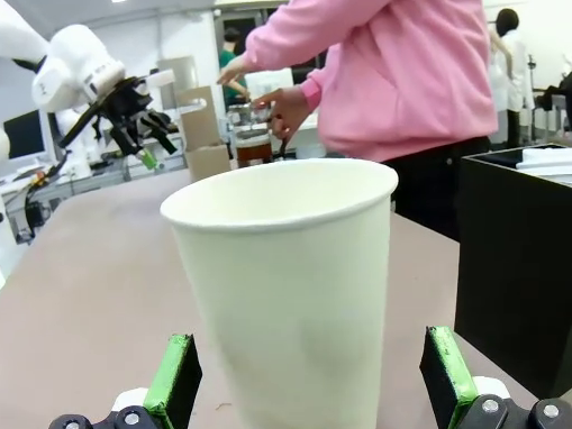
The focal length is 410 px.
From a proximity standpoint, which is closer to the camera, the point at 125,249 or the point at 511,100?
the point at 125,249

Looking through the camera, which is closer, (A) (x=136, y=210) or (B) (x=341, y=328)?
(B) (x=341, y=328)

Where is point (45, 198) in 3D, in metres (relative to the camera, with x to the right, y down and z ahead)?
(-1.423, -0.112, 2.140)

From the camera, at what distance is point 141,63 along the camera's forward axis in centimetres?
610.8

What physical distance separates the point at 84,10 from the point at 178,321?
5.985 metres

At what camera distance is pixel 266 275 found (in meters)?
0.120

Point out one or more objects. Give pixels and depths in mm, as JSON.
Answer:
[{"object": "upright paper cup", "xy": [283, 283], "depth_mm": 121}]

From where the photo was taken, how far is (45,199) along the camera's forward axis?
7.019 feet

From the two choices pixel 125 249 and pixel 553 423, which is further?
pixel 125 249

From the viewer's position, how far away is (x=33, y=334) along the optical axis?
0.375 m

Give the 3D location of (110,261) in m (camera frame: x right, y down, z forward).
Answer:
(-0.253, 0.065, 0.553)

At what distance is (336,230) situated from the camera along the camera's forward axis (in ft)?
0.391

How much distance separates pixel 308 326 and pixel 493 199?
0.171 metres

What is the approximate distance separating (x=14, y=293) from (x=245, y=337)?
513 mm

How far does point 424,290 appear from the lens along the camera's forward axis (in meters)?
0.374

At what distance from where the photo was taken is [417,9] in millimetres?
585

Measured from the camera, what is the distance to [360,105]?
672 mm

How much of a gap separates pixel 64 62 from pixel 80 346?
592 mm
